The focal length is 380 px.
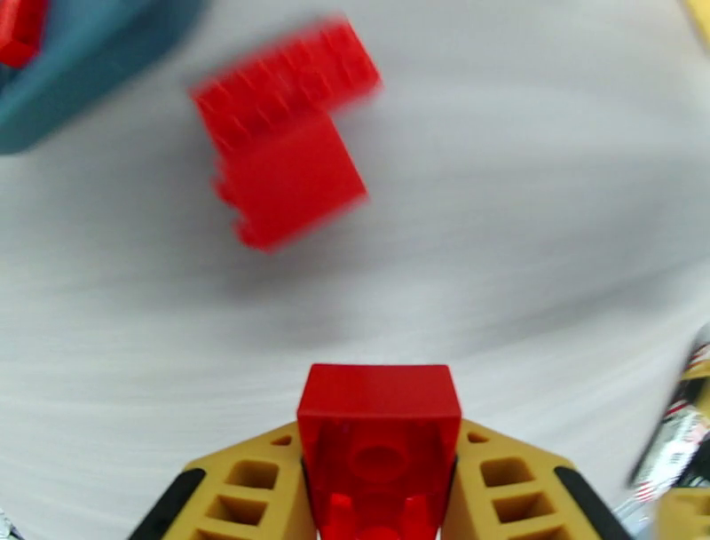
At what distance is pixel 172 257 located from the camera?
0.135 metres

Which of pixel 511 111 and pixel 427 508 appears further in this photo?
pixel 511 111

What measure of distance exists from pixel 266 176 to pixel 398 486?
3.58 inches

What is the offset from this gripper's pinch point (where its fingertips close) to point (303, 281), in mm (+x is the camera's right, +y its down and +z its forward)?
(-27, -41, 56)

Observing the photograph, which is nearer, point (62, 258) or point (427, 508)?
point (427, 508)

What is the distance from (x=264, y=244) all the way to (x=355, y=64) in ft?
0.230

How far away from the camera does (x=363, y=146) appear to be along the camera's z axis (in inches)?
5.63

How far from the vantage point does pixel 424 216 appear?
152 mm

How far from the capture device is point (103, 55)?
0.080m

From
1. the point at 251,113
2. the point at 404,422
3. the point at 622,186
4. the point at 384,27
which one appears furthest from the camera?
the point at 622,186

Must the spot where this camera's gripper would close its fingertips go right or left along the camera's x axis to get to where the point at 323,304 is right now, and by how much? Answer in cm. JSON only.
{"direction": "left", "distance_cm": 2.0}

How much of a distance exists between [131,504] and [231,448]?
0.164m

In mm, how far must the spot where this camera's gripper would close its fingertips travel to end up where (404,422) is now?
33

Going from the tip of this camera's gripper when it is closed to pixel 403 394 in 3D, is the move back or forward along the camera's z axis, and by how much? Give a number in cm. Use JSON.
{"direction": "back", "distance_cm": 2.0}

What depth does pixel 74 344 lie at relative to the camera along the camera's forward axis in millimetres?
129

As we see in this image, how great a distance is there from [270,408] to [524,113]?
0.178m

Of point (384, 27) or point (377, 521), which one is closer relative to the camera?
point (377, 521)

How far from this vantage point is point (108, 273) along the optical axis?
0.130 m

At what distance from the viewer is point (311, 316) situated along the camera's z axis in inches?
5.86

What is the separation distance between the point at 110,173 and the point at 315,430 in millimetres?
133

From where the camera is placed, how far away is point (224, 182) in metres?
0.108

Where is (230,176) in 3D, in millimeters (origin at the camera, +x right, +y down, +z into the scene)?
(-41, -26, 106)

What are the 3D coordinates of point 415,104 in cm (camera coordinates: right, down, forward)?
(2.0, -6.5, 14.4)

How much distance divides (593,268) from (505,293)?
60 millimetres

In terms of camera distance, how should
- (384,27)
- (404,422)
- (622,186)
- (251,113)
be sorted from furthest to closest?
(622,186) > (384,27) > (251,113) > (404,422)

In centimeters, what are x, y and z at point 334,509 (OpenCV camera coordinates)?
(-0.7, 5.3, 6.7)

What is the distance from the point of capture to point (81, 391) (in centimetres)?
13.2
